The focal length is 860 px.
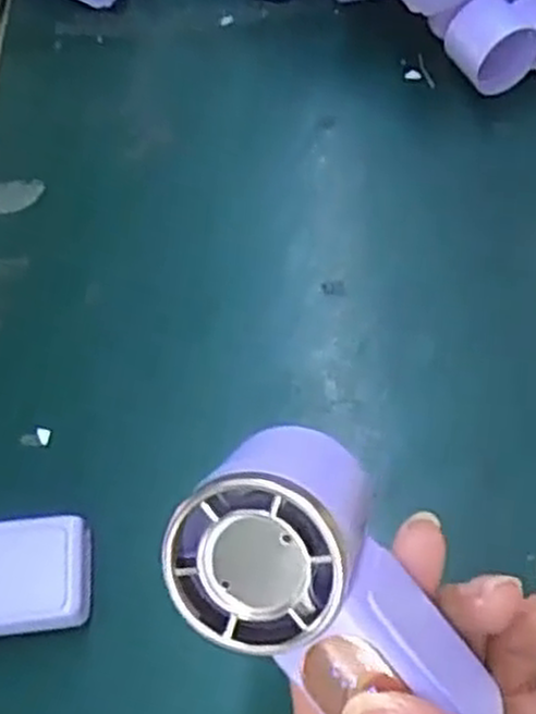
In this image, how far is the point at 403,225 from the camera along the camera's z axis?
408 millimetres

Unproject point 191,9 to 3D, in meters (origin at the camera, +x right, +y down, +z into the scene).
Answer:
(-0.043, -0.198, 0.491)

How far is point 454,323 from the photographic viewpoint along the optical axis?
38.3cm

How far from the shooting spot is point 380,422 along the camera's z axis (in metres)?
0.36

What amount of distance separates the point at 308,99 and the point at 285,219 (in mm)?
75

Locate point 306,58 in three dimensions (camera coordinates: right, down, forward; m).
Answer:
(0.021, -0.162, 0.463)

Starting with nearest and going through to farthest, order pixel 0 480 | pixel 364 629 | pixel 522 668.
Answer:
pixel 364 629
pixel 522 668
pixel 0 480

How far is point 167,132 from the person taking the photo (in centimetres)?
45.0

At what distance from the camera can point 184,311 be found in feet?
1.30

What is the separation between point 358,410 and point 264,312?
6.6cm

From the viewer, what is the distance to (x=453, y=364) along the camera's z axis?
37.2 cm

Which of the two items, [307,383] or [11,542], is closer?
[11,542]

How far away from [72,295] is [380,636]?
0.26 meters

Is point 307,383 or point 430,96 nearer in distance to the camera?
point 307,383

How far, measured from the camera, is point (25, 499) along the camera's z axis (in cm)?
36.5

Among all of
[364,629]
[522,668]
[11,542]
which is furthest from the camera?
[11,542]

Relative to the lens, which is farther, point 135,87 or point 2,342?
point 135,87

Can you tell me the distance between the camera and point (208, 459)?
36.3cm

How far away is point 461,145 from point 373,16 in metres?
0.10

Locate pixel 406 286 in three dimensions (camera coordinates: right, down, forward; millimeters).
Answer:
(64, -33, 393)

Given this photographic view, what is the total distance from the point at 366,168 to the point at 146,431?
0.17m

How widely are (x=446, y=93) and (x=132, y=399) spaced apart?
0.22 m

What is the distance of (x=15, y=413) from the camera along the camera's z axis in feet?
1.25
